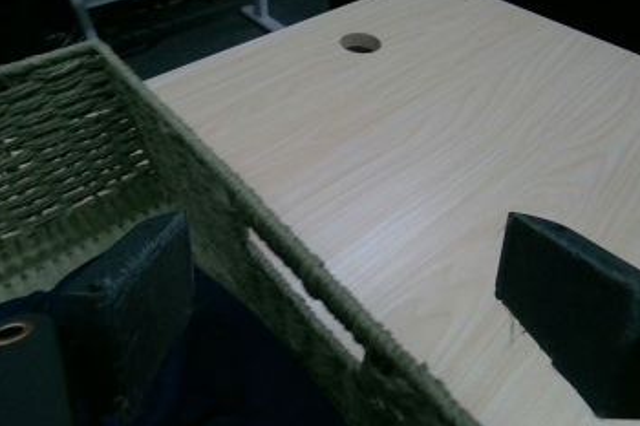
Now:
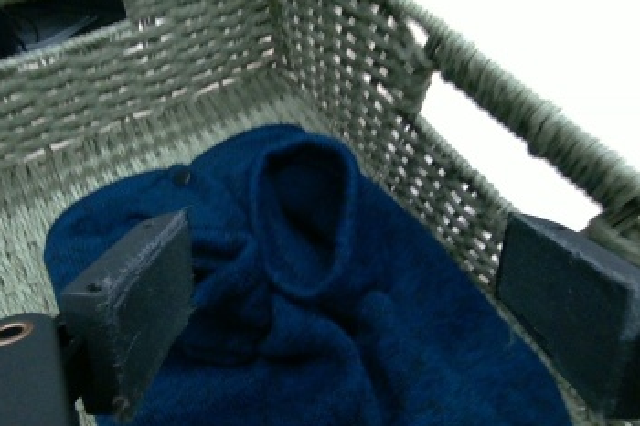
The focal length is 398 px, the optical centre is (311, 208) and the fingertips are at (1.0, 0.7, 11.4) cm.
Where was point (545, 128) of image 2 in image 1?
[312, 278]
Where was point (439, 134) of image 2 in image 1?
[264, 260]
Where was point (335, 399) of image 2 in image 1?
out of view
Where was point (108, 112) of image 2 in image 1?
out of view
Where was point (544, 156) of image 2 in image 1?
[319, 299]
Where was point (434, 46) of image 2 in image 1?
[231, 196]
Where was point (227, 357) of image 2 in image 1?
out of view
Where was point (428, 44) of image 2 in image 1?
[228, 193]
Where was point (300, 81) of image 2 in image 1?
[172, 189]
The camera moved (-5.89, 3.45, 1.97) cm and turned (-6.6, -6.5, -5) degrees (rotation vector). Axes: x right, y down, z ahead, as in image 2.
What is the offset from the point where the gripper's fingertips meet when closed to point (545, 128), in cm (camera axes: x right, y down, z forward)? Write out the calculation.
In image 1: (312, 278)
Lens distortion: small
With the camera's turn undone = (312, 278) rotated by (6.6, 6.5, 5) degrees = (353, 234)
Parallax in x = 353 − 545 = -192 px
Pixels from centre = 353 − 311 = 42 px
Depth = (focal length × move right − pixels from centre × move ahead) / parallax = (398 × (-5.89) − 42 × 1.97) / (-192) = (-2344.22 − 82.74) / (-192) = -2426.96 / (-192) = 12.6 cm
Right of the camera = (x − centre x) × depth / focal length = (545 − 311) × 12.6 / 398 = 7.4 cm
Down from the camera = (y − centre y) × depth / focal length = (128 − 208) × 12.6 / 398 = -2.5 cm
From the fingertips = (right, down, depth) − fingertips = (7.4, -2.5, 12.6) − (1.0, 0.7, 11.4) = (6.4, -3.2, 1.2) cm
Between the fingers? no
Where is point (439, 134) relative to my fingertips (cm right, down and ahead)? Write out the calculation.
In image 1: (264, 260)
Lens distortion: small
With the camera's turn undone = (264, 260) rotated by (6.6, 6.5, 5) degrees = (307, 211)
Parallax in x = 307 − 439 = -132 px
Pixels from centre = 307 − 311 = -4 px
Depth = (focal length × move right − pixels from centre × move ahead) / parallax = (398 × (-5.89) − (-4) × 1.97) / (-132) = (-2344.22 − (-7.88)) / (-132) = -2336.34 / (-132) = 17.7 cm
Right of the camera = (x − centre x) × depth / focal length = (439 − 311) × 17.7 / 398 = 5.7 cm
Down from the camera = (y − centre y) × depth / focal length = (134 − 208) × 17.7 / 398 = -3.3 cm
From the fingertips = (right, down, depth) − fingertips = (5.7, -3.3, 17.7) − (1.0, 0.7, 11.4) = (4.7, -4.0, 6.3) cm
Between the fingers? no
